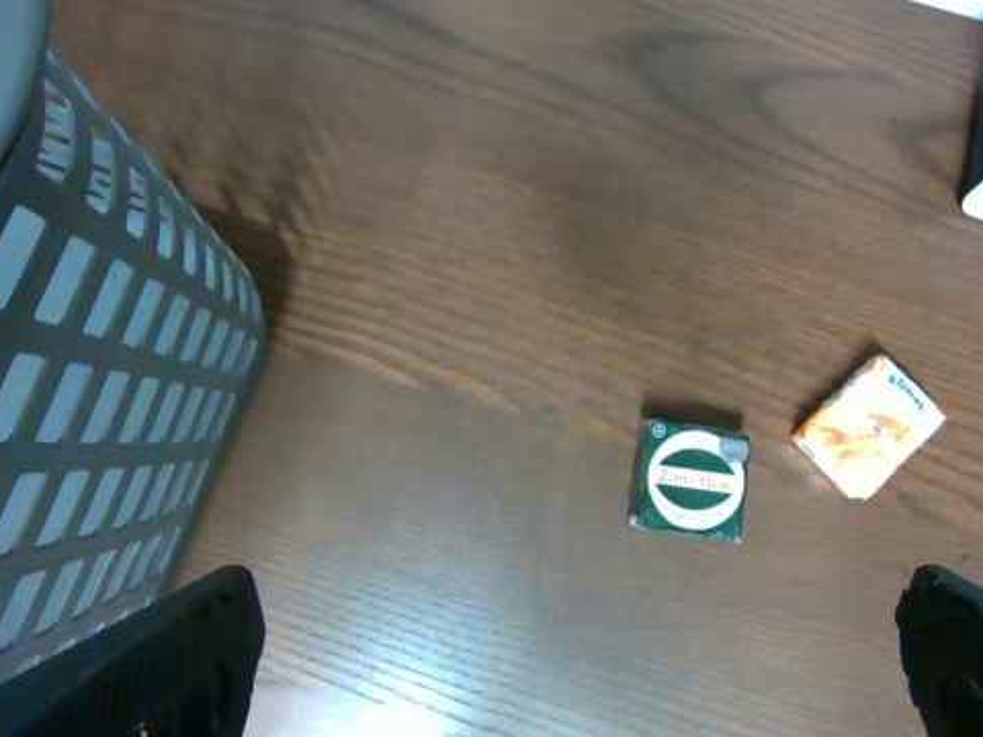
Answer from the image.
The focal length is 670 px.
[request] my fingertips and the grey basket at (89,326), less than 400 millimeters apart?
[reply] yep
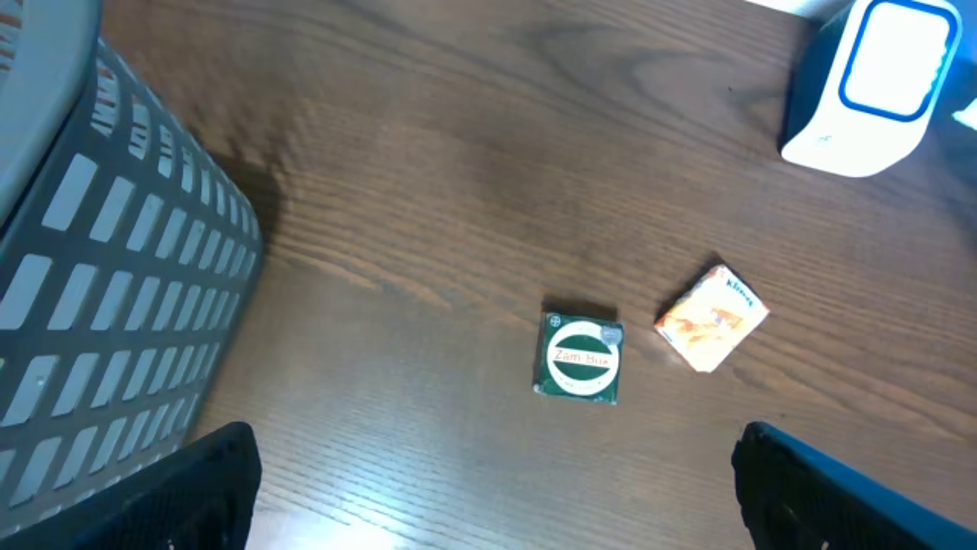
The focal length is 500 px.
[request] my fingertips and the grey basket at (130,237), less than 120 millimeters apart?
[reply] nope
